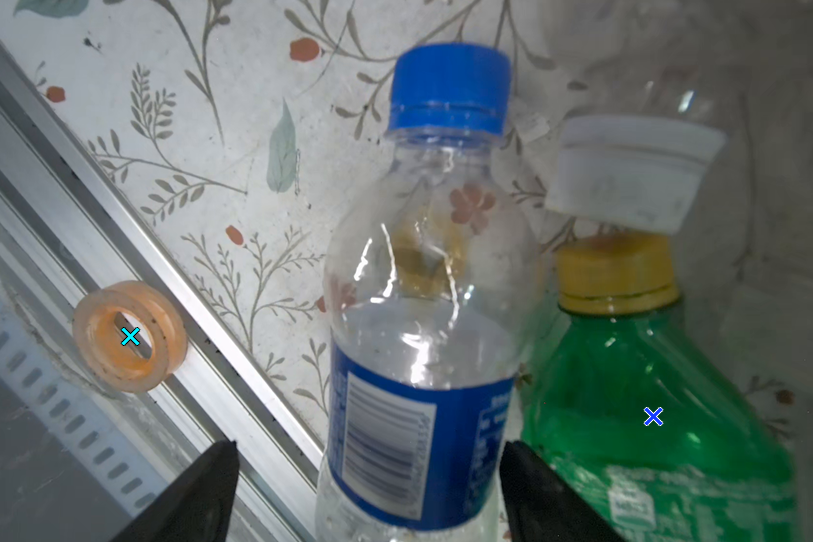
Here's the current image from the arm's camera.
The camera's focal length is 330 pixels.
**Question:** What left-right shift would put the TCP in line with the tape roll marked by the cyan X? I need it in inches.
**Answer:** left 4.5in

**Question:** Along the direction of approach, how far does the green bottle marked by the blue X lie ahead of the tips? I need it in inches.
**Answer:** 0.2in

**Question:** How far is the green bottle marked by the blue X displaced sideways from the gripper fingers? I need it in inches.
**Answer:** right 3.3in

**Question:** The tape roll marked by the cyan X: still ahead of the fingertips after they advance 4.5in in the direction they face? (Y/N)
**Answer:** N

